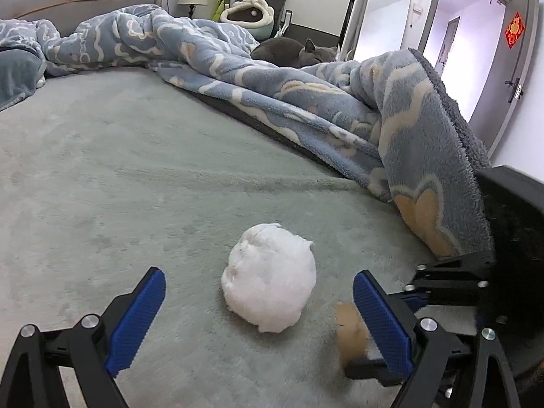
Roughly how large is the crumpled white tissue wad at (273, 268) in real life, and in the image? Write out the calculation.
Actual size ≈ 7.1 cm
Edge pixels: (245, 321), (292, 233)
Apparent size = √((292 − 245)² + (321 − 233)²) = 100 px
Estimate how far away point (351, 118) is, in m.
0.34
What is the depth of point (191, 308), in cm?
16.8
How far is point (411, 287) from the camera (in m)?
0.15
